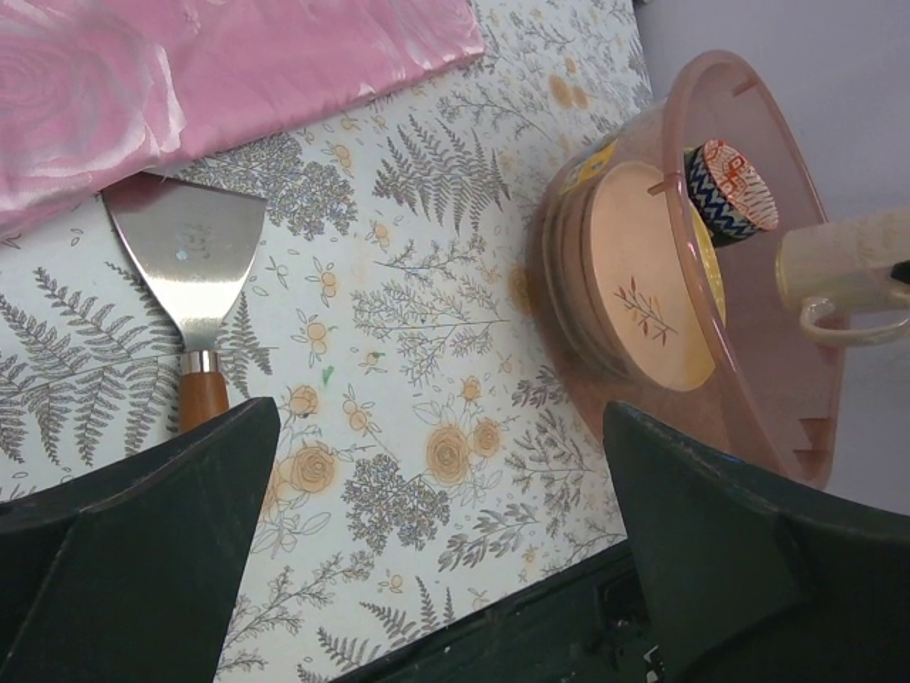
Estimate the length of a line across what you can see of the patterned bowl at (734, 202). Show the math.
Physical size ≈ 10.7 cm
Edges: (704, 144), (751, 235)
Size in pixels = sqrt((751 - 704)^2 + (235 - 144)^2) = 102 px
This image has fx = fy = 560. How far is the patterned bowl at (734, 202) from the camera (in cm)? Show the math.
Distance from the camera = focal length * physical size / size in pixels = 560 * 10.7 / 102 = 58.7 cm
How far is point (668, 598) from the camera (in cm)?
10.7
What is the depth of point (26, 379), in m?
0.239
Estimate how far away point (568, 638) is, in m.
0.437
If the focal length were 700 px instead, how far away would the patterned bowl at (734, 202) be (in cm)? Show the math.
Distance from the camera = focal length * physical size / size in pixels = 700 * 10.7 / 102 = 73.4 cm
